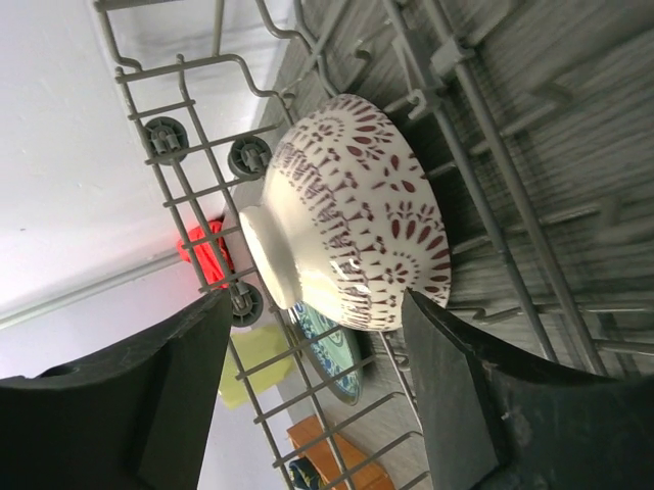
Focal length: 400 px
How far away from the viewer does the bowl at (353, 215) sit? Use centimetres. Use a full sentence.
Along the camera's viewing axis, the bowl at (353, 215) is 13.9 cm out.
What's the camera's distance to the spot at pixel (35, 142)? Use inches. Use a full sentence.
The distance between the lens and the spot at pixel (35, 142) is 11.0 in.
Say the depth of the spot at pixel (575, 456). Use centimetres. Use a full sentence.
The estimated depth of the spot at pixel (575, 456) from the camera is 5.4 cm.
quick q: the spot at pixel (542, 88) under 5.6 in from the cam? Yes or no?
yes
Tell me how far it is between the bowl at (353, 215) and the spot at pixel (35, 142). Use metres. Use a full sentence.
The actual distance between the bowl at (353, 215) and the spot at pixel (35, 142) is close to 0.261 m.
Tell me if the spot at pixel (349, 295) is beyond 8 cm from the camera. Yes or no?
yes
